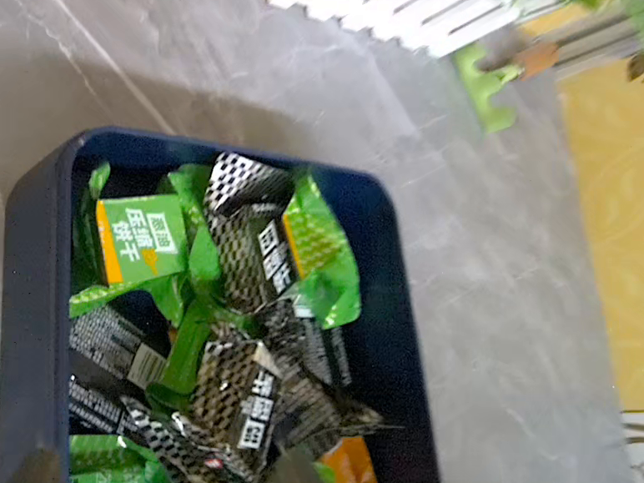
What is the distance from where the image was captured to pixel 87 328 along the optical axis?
0.694 feet

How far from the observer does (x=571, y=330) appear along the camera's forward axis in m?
0.574

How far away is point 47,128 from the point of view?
0.226 metres

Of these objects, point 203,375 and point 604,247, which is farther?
point 604,247

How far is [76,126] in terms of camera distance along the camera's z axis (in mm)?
238

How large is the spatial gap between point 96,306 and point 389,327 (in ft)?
0.492

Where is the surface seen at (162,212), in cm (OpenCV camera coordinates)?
(-6.7, -1.1, 22.7)

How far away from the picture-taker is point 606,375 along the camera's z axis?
1.971 feet

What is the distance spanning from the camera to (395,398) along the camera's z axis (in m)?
0.302

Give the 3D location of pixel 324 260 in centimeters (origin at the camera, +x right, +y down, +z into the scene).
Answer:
(-0.2, 0.7, 26.3)

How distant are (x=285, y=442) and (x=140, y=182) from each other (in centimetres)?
12.2

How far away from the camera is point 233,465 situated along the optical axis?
0.693 ft

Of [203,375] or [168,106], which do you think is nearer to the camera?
[203,375]

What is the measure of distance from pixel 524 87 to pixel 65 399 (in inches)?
22.30

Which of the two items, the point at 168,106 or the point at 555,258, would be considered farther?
the point at 555,258

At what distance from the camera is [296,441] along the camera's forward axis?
259 millimetres

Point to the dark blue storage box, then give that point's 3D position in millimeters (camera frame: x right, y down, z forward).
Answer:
[35,288], at (-99, 17, 179)

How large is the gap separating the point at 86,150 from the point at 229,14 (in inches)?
6.98
